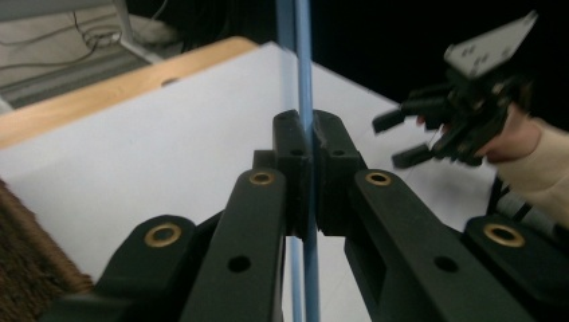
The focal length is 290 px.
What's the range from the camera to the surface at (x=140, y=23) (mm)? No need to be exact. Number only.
2030
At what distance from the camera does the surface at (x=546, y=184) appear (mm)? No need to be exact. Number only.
348
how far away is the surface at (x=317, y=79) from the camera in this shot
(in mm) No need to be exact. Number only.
577
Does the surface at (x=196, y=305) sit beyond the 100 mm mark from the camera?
No.
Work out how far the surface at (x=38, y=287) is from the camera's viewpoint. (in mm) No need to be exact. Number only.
239
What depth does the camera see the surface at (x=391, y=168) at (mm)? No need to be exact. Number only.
423
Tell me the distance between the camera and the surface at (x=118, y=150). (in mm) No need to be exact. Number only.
362
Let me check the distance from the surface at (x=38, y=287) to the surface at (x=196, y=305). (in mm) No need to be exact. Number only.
283
